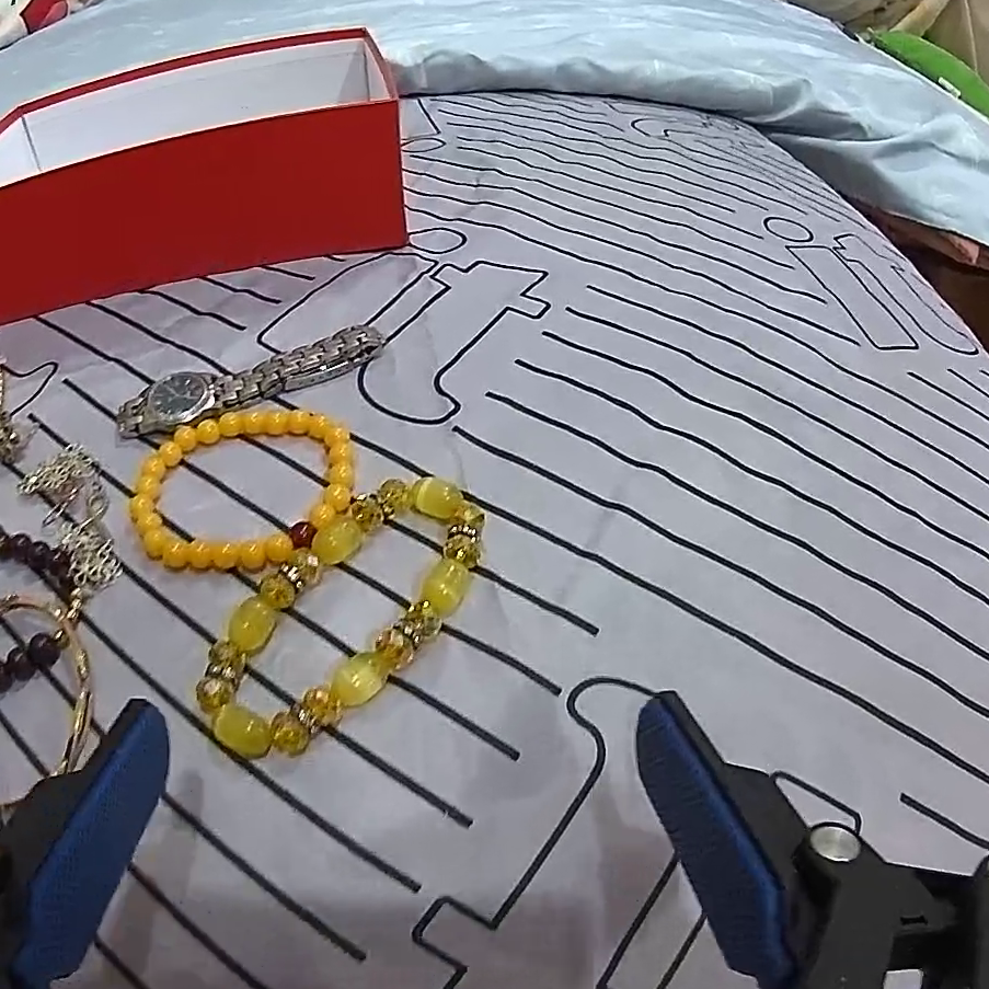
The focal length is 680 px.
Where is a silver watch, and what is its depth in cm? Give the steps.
Location: (179, 398)
Opposite edges: (117, 419), (382, 334)
Apparent size = sqrt((382 - 117)^2 + (419 - 334)^2) = 278 px
Actual size ≈ 9.3 cm
Depth = focal length * actual size / apparent size = 680 * 9.3 / 278 = 22.7 cm
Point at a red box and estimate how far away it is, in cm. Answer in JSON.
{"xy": [239, 156], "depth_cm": 22.2}
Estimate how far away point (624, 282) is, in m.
0.243
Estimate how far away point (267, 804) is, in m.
0.139
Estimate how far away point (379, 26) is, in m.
0.429
